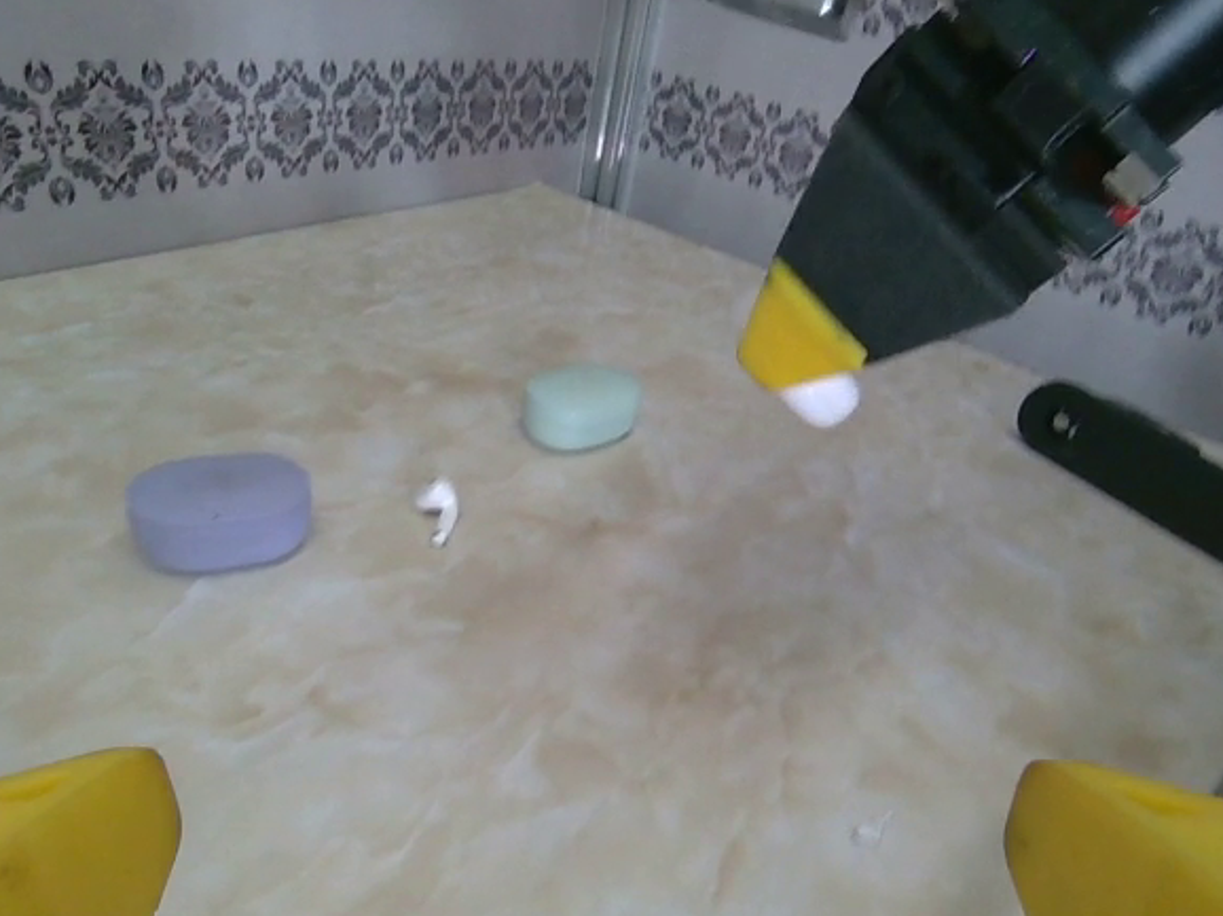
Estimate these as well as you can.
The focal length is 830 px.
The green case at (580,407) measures 2.2 in across.
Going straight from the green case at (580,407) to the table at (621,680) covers 5.7 in.
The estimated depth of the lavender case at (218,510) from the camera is 10.8 in.
